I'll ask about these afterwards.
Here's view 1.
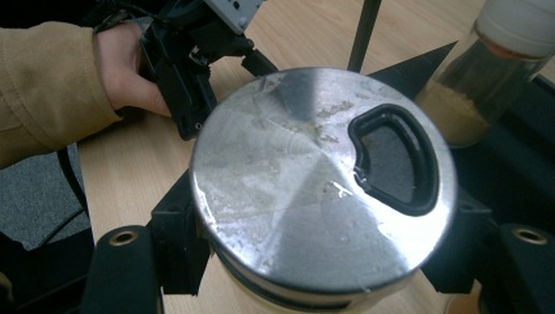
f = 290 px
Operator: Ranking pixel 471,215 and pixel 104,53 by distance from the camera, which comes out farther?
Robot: pixel 104,53
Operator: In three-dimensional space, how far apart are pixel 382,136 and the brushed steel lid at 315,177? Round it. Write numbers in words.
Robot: two centimetres
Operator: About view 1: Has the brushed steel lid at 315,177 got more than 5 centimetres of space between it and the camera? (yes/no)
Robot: yes
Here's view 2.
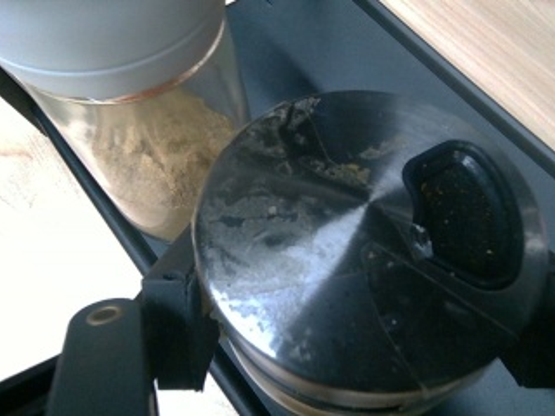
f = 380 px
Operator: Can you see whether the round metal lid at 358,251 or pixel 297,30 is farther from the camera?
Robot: pixel 297,30
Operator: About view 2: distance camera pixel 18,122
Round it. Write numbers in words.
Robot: twenty-three centimetres
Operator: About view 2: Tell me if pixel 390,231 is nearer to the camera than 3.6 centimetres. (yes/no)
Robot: no
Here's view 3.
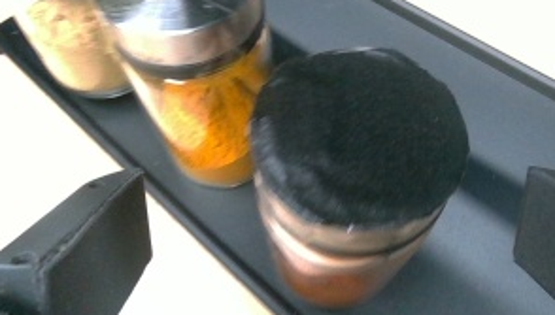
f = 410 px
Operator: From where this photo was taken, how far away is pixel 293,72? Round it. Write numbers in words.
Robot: eleven centimetres
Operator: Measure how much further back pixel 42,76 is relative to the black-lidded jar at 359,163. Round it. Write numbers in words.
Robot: sixteen centimetres
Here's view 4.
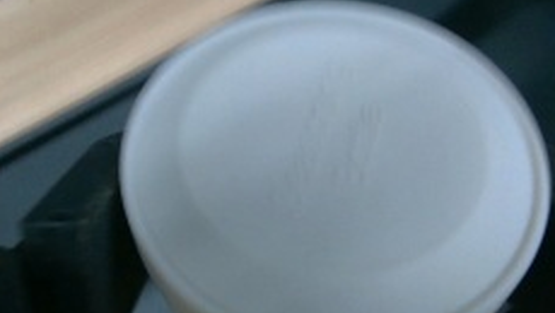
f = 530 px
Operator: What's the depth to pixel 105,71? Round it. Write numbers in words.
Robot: twenty-eight centimetres
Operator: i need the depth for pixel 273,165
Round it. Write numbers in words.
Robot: seven centimetres
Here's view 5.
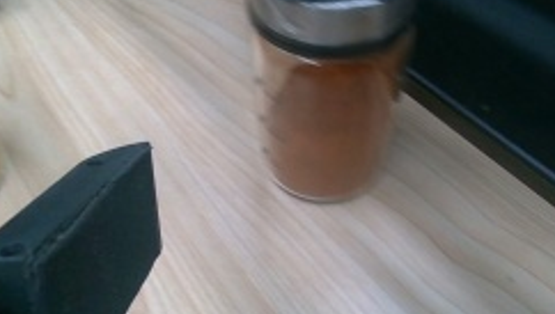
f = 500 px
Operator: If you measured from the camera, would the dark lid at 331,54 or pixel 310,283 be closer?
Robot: the dark lid at 331,54
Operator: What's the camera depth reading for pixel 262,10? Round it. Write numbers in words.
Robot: fourteen centimetres
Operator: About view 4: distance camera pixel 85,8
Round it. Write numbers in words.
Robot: thirty-one centimetres
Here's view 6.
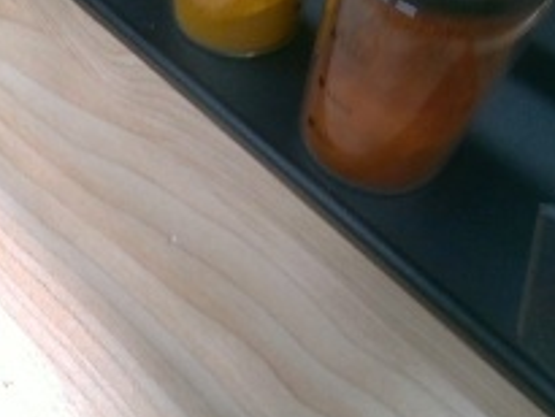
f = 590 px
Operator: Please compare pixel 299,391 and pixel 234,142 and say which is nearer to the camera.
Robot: pixel 299,391
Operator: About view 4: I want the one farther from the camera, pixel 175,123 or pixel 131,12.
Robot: pixel 131,12
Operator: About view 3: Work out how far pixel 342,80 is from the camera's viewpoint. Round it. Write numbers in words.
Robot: eleven centimetres
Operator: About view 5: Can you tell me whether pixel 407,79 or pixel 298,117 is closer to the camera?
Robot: pixel 298,117
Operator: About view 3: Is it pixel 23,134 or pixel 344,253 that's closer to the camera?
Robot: pixel 344,253
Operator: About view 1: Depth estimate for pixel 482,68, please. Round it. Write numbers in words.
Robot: nineteen centimetres
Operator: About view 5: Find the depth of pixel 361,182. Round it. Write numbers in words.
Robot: nineteen centimetres
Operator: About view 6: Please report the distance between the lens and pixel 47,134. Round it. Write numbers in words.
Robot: twenty-two centimetres
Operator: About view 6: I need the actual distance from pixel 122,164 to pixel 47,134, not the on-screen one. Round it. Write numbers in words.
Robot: three centimetres
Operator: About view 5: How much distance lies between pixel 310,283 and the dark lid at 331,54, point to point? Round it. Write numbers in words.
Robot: eight centimetres
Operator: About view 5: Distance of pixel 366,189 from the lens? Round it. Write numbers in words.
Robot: nineteen centimetres
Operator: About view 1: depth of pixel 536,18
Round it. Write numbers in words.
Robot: sixteen centimetres
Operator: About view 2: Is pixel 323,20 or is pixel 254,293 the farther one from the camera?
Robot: pixel 323,20
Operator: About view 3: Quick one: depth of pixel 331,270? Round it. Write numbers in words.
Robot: twelve centimetres
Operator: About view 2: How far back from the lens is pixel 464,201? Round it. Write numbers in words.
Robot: seven centimetres
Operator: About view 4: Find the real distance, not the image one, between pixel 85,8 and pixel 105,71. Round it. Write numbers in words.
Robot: six centimetres
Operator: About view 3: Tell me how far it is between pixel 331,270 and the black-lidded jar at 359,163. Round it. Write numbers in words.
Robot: four centimetres
